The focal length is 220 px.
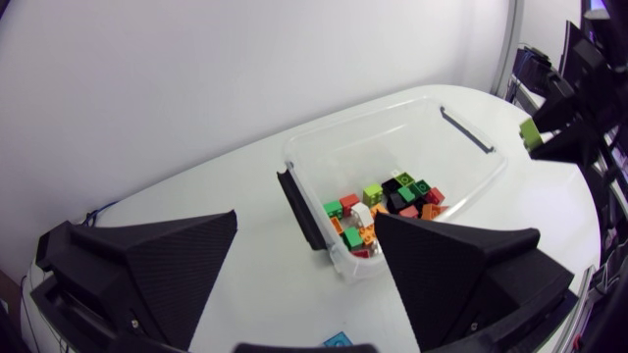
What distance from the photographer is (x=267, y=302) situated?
289mm

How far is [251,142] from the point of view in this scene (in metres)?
0.578

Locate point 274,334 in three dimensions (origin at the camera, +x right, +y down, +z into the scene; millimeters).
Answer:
(-45, 257, 250)

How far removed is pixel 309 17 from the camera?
43.3 centimetres

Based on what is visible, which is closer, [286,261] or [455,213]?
[455,213]

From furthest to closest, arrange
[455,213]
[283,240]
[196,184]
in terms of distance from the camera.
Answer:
[196,184]
[283,240]
[455,213]

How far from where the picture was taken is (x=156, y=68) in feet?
1.143

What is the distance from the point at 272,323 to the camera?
264 mm

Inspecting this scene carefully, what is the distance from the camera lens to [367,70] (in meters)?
0.606

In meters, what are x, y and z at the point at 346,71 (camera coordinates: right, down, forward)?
(0.117, -0.247, 0.576)

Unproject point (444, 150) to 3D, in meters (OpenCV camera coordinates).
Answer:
(0.253, -0.017, 0.345)

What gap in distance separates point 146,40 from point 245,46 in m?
0.214

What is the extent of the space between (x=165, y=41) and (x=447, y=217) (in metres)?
0.521

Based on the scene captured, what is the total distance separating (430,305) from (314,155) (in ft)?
0.854

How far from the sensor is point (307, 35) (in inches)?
18.20

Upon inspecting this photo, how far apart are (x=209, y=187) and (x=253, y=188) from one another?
108mm

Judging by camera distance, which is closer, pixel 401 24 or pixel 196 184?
pixel 196 184

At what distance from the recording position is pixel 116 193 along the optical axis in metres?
0.447

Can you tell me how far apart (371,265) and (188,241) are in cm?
14.8

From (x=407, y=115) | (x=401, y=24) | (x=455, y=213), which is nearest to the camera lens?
(x=455, y=213)

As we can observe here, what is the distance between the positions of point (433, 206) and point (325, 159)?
0.673 ft

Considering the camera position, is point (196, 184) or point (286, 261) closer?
point (286, 261)

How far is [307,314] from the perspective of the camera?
0.272 m
